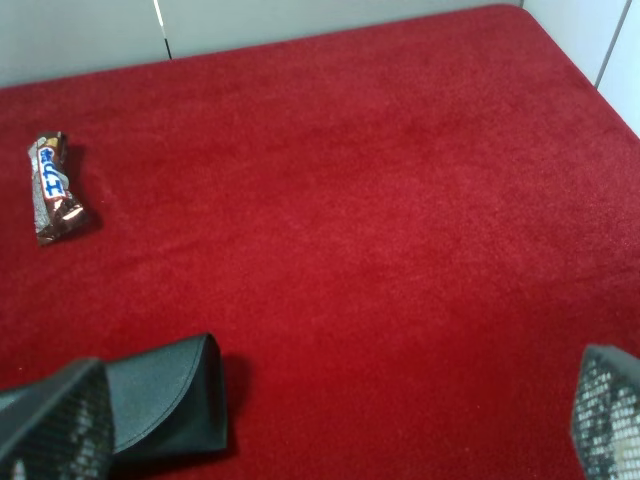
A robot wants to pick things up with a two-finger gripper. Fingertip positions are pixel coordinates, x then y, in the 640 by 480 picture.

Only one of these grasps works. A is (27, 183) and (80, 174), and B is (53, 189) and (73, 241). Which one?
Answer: A

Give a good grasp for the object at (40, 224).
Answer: [[24, 195], [83, 180]]

